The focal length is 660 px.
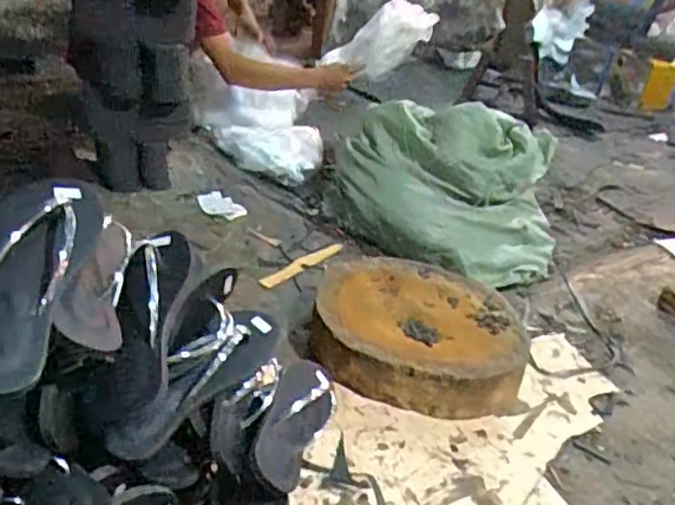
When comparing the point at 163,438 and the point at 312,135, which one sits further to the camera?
the point at 312,135

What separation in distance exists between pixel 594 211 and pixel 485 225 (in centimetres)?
53.6

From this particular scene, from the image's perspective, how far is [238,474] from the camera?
0.75 metres

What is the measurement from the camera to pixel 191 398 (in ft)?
2.36

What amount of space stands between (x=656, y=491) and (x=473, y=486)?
27.0cm

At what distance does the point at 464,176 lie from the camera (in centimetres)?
139.8

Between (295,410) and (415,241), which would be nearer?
(295,410)

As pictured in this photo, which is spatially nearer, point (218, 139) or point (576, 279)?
point (576, 279)

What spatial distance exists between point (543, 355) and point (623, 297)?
350 millimetres

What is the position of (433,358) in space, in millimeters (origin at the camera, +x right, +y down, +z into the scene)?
(146, 161, 1000)

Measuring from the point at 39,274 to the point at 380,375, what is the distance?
0.53 m

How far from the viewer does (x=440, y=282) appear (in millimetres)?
1199

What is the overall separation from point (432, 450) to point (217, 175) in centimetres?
95.8

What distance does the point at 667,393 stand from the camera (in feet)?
3.66

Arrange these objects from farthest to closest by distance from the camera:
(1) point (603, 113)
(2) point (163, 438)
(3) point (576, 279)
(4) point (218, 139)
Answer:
1. (1) point (603, 113)
2. (4) point (218, 139)
3. (3) point (576, 279)
4. (2) point (163, 438)

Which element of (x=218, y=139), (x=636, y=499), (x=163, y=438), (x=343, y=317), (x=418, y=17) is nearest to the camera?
(x=163, y=438)

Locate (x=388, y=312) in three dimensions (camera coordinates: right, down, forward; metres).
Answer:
(0.085, 0.098, 1.085)

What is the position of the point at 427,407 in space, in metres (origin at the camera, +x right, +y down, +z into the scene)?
(0.134, 0.231, 0.978)

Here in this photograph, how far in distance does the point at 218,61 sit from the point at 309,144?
0.34m

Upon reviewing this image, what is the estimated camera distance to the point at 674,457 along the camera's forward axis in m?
0.99

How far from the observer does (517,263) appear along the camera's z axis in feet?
4.68

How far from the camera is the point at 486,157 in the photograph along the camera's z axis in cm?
141.4

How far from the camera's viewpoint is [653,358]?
3.957 feet
